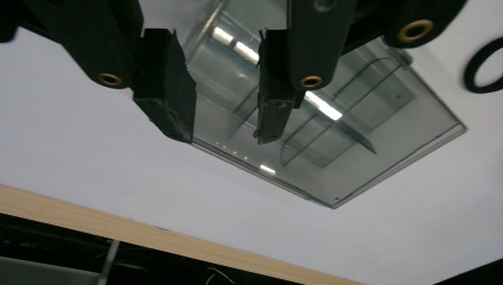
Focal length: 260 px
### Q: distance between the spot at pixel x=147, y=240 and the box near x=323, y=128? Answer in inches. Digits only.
12.2

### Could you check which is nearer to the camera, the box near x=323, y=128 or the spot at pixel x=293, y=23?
spot at pixel x=293, y=23

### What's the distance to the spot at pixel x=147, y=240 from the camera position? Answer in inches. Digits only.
15.2

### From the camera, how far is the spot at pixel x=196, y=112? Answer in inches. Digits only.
8.6

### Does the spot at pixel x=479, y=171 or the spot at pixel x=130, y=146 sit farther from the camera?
spot at pixel x=479, y=171

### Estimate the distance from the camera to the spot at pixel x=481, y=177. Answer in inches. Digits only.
12.1

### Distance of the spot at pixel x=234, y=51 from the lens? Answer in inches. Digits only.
7.4

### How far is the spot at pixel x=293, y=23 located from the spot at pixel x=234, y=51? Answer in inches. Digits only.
5.6

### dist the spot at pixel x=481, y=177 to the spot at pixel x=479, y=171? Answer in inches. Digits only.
0.5

